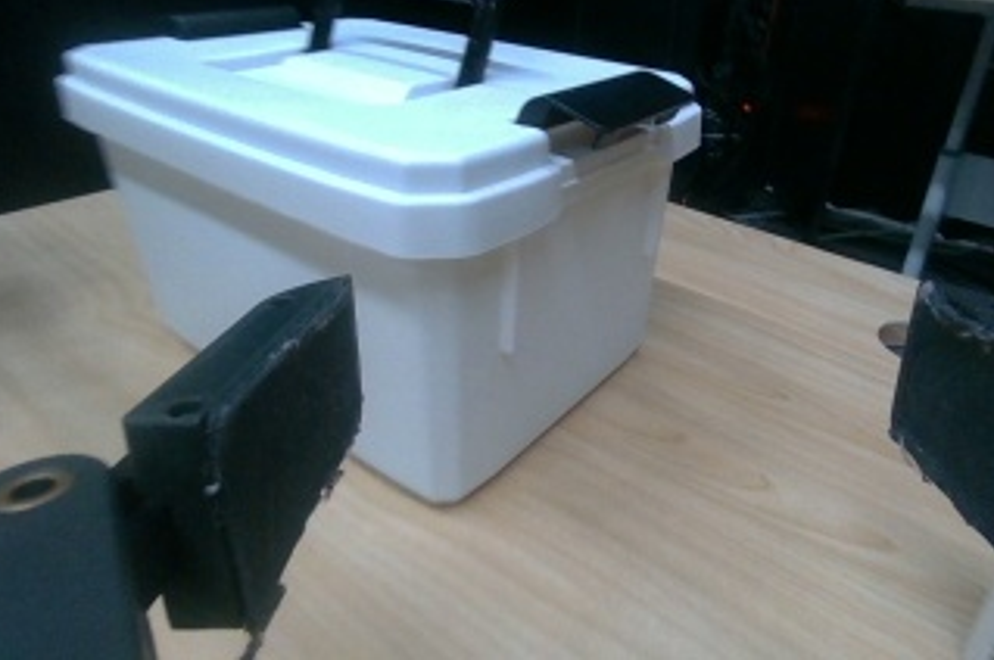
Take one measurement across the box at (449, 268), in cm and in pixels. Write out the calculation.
True size ≈ 25.3 cm
Edge pixels: (125, 210), (646, 304)
Size in the image = √((646 - 125)² + (304 - 210)²) = 529 px
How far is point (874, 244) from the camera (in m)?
1.781
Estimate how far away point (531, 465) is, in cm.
29.1
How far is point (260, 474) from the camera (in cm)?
6.9
